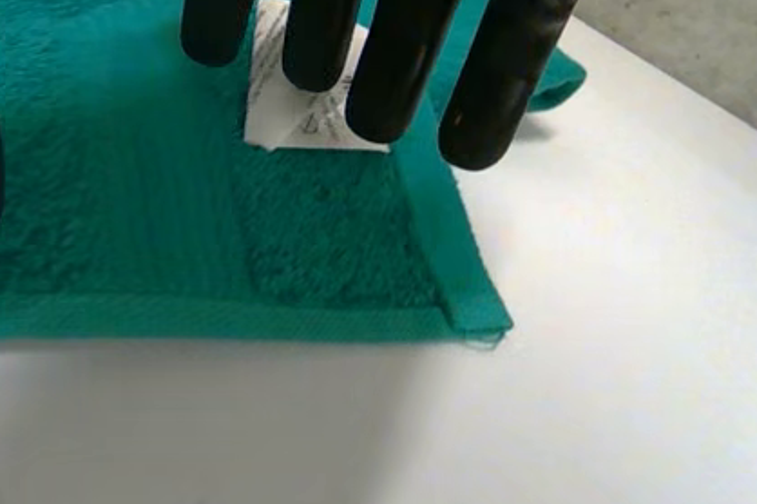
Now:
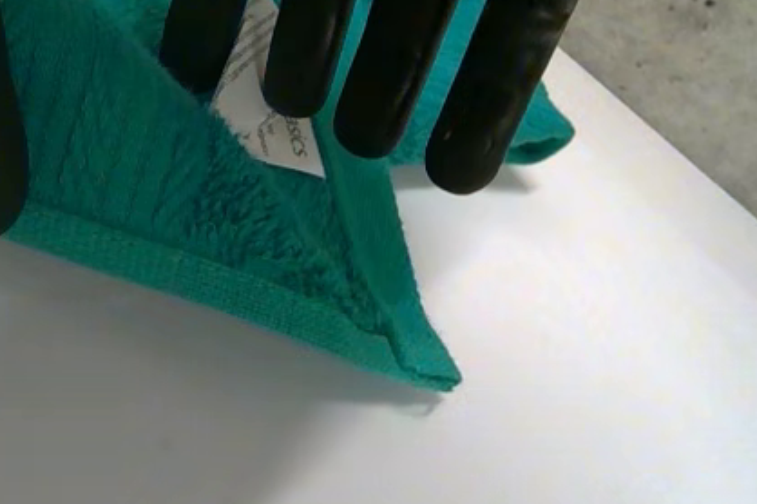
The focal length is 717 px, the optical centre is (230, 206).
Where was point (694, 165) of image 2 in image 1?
[694, 92]
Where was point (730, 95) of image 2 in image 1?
[718, 20]
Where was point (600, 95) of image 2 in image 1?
[595, 39]
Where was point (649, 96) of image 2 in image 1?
[641, 34]
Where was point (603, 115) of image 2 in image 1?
[602, 57]
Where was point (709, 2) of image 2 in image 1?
out of view
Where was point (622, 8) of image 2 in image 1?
out of view
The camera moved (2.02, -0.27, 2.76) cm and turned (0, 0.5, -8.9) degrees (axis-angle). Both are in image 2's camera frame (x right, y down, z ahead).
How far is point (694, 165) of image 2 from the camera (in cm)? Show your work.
In image 1: (694, 92)
Lens distortion: small
Without the rotation = (694, 92) rotated by (0, -0.5, 8.9) degrees = (697, 165)
Shift in x = 697 − 694 = 3 px, too small to triangulate
Depth ≈ 46.9 cm
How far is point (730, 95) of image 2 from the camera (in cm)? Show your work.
In image 1: (718, 20)
Lens distortion: small
Without the rotation = (718, 20) rotated by (0, -0.5, 8.9) degrees = (732, 98)
Shift in y = 98 − 95 = 3 px, too small to triangulate
Depth ≈ 45.5 cm
